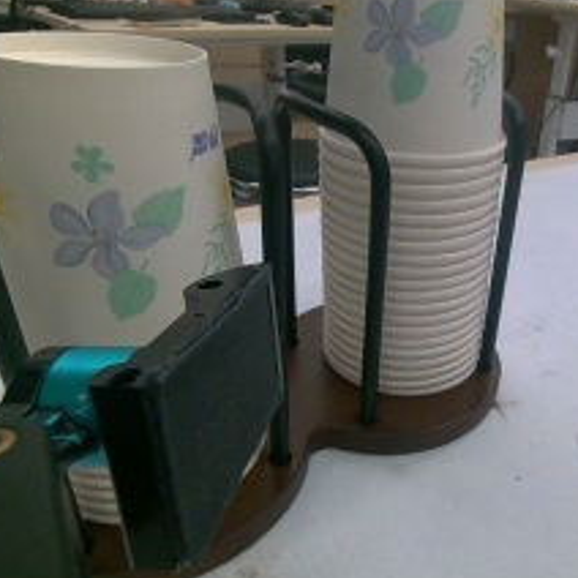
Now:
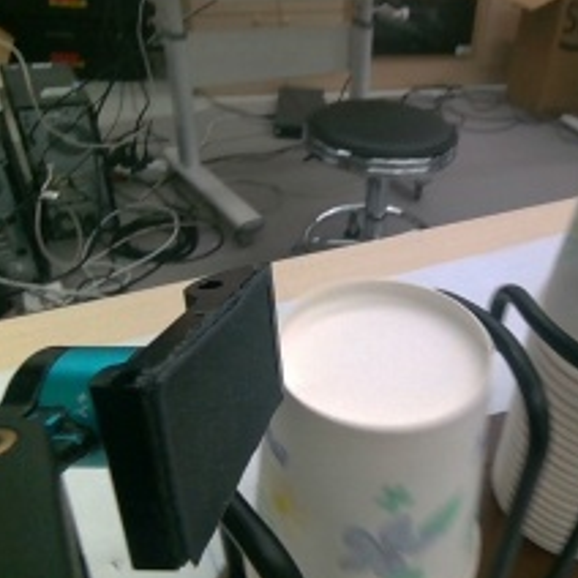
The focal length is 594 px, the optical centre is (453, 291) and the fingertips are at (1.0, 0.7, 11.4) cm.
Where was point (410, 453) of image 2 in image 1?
[100, 107]
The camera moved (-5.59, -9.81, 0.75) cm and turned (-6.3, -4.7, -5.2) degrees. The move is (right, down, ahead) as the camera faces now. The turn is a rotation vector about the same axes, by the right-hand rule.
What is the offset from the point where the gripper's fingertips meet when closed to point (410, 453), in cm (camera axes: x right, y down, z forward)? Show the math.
Same point in image 1: (100, 107)
Lens distortion: small
With the camera's turn undone = (100, 107) rotated by (6.3, 4.7, 5.2) degrees = (170, 13)
Shift in y = 13 - 453 = -440 px
Pixels from centre = 13 - 291 = -278 px
Depth = (focal length * move down - pixels from centre * move ahead) / shift = (594 * (-9.81) - (-278) * 0.75) / (-440) = (-5827.14 - (-208.5)) / (-440) = -5618.64 / (-440) = 12.8 cm
Right of the camera = (x - centre x) * depth / focal length = (410 - 453) * 12.8 / 594 = -0.9 cm
Down from the camera = (y - centre y) * depth / focal length = (453 - 291) * 12.8 / 594 = 3.5 cm
Offset = (right, down, depth) - fingertips = (-0.9, 3.5, 12.8) - (1.0, 0.7, 11.4) = (-1.9, 2.8, 1.4) cm
Would closing now pinch that exact spot? no
